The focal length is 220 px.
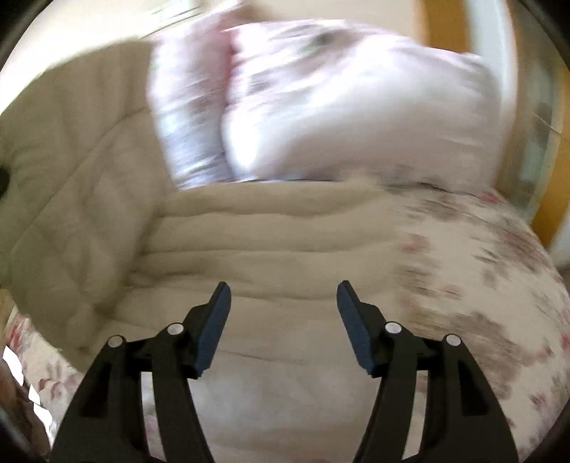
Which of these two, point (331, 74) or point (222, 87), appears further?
point (222, 87)

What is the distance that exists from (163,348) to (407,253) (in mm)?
272

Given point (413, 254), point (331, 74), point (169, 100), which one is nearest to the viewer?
point (413, 254)

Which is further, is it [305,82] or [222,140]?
[222,140]

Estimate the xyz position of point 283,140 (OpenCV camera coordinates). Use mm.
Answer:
(0, -149, 331)

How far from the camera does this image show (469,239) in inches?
9.99

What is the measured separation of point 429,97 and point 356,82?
0.12 meters

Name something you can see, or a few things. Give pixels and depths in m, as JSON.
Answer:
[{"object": "pillows", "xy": [338, 107], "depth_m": 0.292}]

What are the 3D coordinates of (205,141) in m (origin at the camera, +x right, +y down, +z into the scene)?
(-0.149, -0.174, 0.372)

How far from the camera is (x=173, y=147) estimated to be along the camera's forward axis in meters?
0.37

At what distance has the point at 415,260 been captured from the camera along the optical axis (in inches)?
9.21

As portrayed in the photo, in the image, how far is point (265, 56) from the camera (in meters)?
0.29

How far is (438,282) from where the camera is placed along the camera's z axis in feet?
0.67

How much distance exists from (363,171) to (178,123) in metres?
0.35

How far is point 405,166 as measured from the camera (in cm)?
31.0

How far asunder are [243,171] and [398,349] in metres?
0.38

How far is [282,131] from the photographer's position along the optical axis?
1.073 feet

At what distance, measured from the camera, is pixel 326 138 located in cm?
31.4
